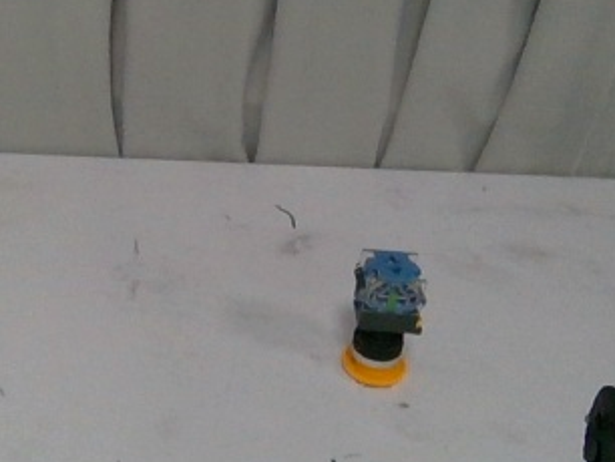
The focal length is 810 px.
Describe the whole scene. A small device with a blue top, a black middle and a yellow-orange ring at its base stands on a scuffed, whitish surface. Behind it hangs a pale grey, pleated backdrop, and part of a dark object shows at the lower right edge.
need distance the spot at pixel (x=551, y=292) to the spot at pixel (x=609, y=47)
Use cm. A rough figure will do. 20 cm.
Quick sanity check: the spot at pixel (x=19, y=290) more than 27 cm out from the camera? Yes.
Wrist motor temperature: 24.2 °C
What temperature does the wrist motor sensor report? 24.2 °C
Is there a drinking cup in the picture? No
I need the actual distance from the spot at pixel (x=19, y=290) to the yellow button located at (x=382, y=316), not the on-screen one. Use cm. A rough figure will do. 24 cm.
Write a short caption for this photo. Switch-like part on a pale surface
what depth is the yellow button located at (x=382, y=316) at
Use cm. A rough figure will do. 46 cm.
